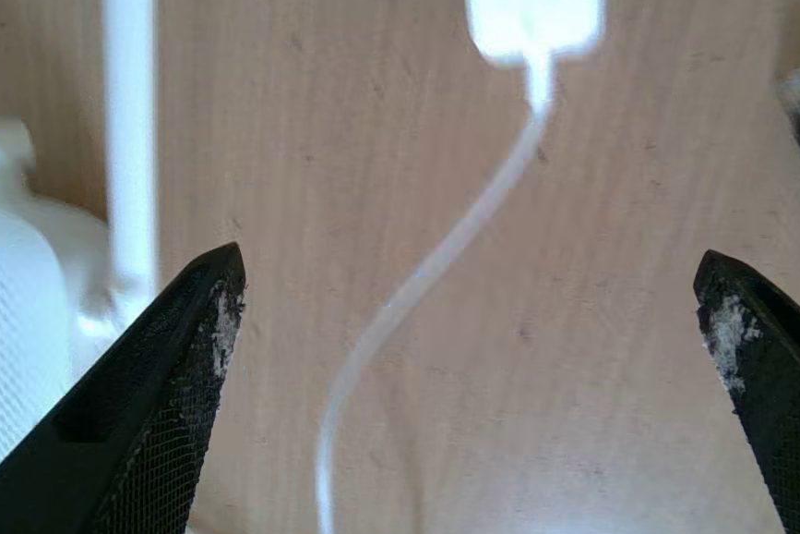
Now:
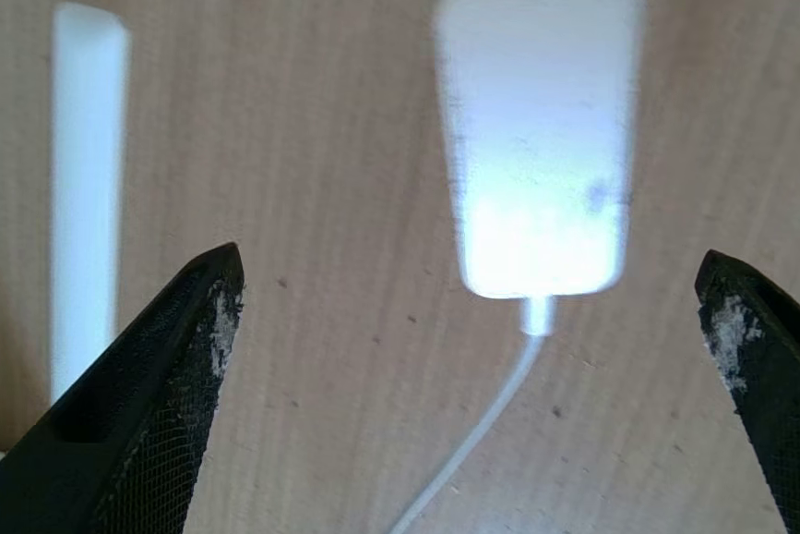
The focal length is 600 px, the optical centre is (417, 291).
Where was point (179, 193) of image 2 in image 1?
out of view
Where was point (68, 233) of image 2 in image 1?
[119, 3]
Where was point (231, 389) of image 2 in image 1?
[257, 147]
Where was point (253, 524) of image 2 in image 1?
[280, 278]
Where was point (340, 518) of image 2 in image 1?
[353, 268]
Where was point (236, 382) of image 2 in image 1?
[261, 139]
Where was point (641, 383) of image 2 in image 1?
[617, 114]
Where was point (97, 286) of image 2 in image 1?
[144, 53]
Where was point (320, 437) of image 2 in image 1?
[333, 188]
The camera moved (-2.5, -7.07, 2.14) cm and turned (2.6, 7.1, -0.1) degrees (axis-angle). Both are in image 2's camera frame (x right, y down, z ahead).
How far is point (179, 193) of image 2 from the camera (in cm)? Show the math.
Match in image 1: out of view, so can't triangulate
Depth by eye ≈ 16.4 cm
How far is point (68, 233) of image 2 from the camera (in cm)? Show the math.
Match in image 1: (119, 3)
Lens distortion: small
Without the rotation = (119, 3) rotated by (-2.6, -7.1, 0.1) degrees = (28, 16)
Parallax in y = 16 - 233 = -217 px
Pixels from centre = 16 - 291 = -275 px
Depth = (focal length × move down - pixels from centre × move ahead) / parallax = (600 × (-7.07) - (-275) × 2.14) / (-217) = (-4242 - (-588.5)) / (-217) = -3653.5 / (-217) = 16.8 cm
